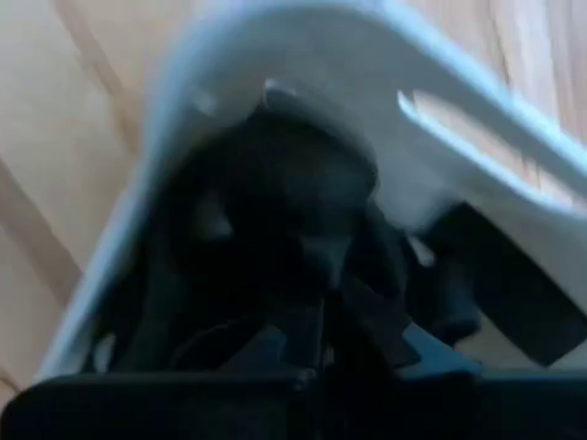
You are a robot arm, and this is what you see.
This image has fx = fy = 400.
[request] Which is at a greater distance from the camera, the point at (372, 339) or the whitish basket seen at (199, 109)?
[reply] whitish basket seen at (199, 109)
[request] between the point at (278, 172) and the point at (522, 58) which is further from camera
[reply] point at (522, 58)
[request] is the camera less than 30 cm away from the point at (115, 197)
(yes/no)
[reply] Yes.
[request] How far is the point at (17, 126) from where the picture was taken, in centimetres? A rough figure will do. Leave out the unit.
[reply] 12
